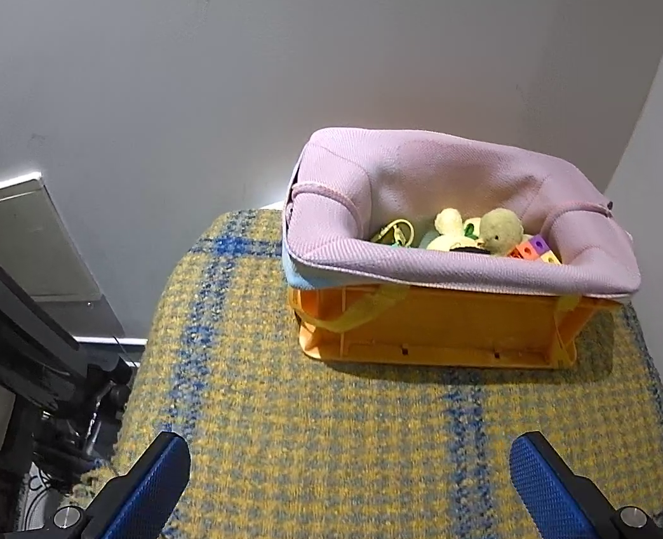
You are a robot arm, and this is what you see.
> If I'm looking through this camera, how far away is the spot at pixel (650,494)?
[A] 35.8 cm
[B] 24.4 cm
[B] 24.4 cm
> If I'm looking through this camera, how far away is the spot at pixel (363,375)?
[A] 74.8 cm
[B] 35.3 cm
[B] 35.3 cm
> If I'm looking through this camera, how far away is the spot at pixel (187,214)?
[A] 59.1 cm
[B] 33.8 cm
[A] 59.1 cm
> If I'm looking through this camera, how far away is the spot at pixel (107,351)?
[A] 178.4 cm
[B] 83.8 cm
[B] 83.8 cm
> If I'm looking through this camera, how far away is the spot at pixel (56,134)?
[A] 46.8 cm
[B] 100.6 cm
[A] 46.8 cm
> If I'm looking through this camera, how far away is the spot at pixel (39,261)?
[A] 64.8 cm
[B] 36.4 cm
[A] 64.8 cm
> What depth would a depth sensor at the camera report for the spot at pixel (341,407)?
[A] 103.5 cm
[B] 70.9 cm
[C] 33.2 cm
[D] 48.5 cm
[C] 33.2 cm
